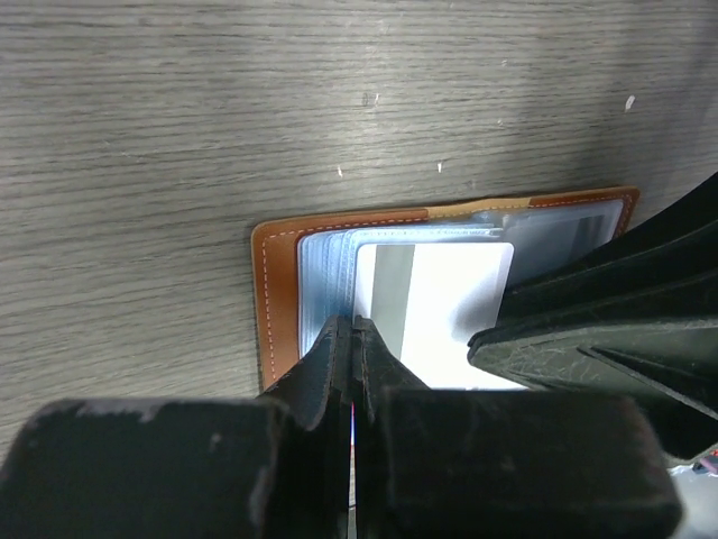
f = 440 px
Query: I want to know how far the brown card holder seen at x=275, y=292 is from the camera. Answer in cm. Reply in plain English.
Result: Somewhere near 14 centimetres.
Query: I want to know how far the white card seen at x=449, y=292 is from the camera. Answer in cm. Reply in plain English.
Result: Somewhere near 15 centimetres.
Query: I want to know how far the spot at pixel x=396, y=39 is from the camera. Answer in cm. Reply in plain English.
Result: Somewhere near 12 centimetres.
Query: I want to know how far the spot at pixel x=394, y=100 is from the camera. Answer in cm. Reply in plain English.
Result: Somewhere near 13 centimetres.
